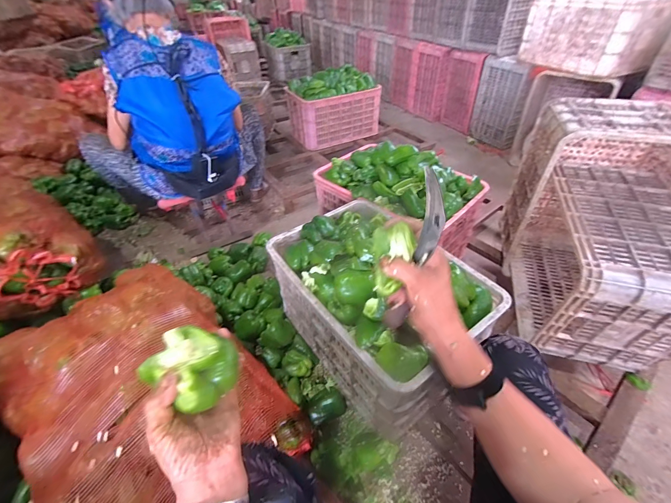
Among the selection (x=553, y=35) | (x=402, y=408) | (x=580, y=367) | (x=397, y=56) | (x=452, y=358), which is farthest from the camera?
(x=397, y=56)

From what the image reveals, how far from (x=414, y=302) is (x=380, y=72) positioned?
2284mm

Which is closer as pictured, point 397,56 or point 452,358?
point 452,358

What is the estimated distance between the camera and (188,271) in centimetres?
108.0

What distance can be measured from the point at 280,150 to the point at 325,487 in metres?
1.832

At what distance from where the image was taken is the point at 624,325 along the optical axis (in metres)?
0.660

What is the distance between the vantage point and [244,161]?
1.226m

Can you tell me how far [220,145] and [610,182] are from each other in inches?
45.87

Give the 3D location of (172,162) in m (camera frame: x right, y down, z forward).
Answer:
(-0.555, -0.304, 1.042)

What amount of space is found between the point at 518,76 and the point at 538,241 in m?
0.856

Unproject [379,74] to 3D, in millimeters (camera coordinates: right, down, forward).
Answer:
(318, -1280, 2207)

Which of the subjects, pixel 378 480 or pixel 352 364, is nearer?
pixel 352 364

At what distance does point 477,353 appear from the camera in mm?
361

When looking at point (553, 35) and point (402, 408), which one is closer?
point (402, 408)

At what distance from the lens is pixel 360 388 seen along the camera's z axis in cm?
67.7

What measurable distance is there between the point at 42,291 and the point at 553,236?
160.2 centimetres

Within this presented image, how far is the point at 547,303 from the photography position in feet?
2.918

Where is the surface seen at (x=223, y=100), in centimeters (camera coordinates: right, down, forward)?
(-38.6, -52.2, 105.7)

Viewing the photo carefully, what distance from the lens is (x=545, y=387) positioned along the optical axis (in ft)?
1.469

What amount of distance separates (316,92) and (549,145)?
1.145 meters

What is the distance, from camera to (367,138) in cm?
176.6

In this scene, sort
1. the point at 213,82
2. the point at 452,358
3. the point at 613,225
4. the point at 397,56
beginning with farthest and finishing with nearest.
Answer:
the point at 397,56, the point at 213,82, the point at 613,225, the point at 452,358

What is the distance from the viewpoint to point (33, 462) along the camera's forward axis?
56.0 cm
